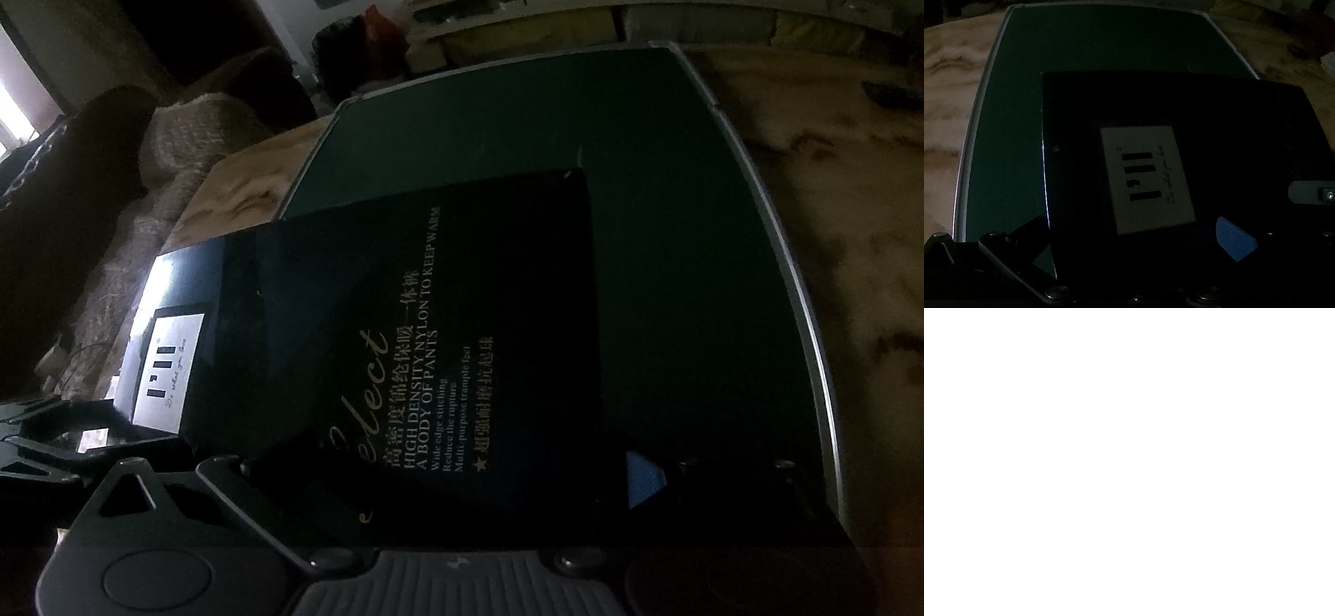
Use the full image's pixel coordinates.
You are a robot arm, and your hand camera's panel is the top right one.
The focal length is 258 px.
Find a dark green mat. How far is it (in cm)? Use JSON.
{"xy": [1066, 48], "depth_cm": 44.9}
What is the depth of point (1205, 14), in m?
0.66
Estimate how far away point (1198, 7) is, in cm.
174.6
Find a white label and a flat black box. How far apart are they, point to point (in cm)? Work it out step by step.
White label: pixel (1148, 178), depth ≈ 14.3 cm
Flat black box: pixel (1179, 147), depth ≈ 15.6 cm
Gap across the image ≈ 2.6 cm
Depth gap = 15.6 - 14.3 = 1.3 cm
Straight-line distance = √(gap across the image² + depth gap²) = √(2.6² + 1.3²) = 2.9 cm
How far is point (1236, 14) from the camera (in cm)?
182.3
